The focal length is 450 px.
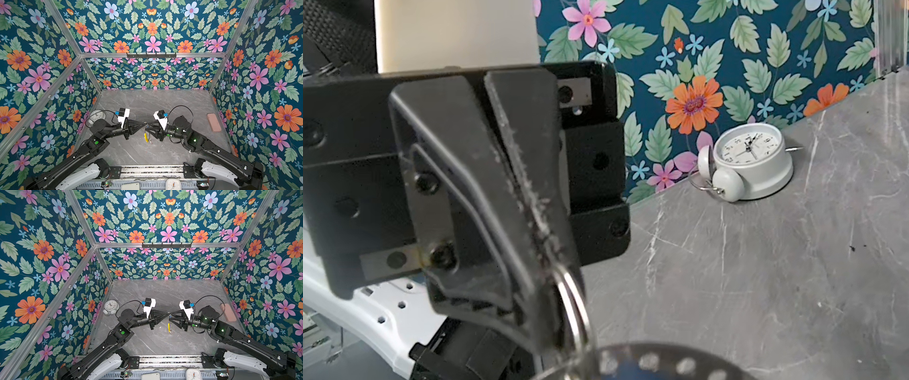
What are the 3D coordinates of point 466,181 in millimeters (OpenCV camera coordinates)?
(-31, -2, 106)

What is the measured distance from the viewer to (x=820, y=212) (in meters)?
0.561

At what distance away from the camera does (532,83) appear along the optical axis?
13.1 cm

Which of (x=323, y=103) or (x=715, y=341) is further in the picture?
(x=715, y=341)

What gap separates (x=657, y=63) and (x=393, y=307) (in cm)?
49.3

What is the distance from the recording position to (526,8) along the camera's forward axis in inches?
5.96

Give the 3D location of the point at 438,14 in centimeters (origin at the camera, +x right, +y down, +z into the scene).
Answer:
(-5.0, -5.0, 14.3)

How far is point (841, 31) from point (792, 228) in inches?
16.11

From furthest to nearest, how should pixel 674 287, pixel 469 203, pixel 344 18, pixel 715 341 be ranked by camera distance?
pixel 674 287 > pixel 715 341 > pixel 344 18 > pixel 469 203

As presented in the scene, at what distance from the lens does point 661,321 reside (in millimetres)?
529

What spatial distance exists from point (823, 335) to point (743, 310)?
0.284 feet

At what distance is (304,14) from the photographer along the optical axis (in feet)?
0.617

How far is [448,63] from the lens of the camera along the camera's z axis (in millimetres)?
149

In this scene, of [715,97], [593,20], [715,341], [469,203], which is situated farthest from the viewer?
[715,97]

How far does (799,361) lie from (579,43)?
0.489 metres

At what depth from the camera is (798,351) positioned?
1.427ft

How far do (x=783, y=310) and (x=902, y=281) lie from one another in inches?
4.91

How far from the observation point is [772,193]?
2.037 feet

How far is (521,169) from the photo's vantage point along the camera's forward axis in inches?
4.24

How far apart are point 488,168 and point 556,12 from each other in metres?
0.585

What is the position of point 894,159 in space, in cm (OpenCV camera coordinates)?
(39.4, -3.9, 58.1)

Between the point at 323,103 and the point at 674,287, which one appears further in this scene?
the point at 674,287
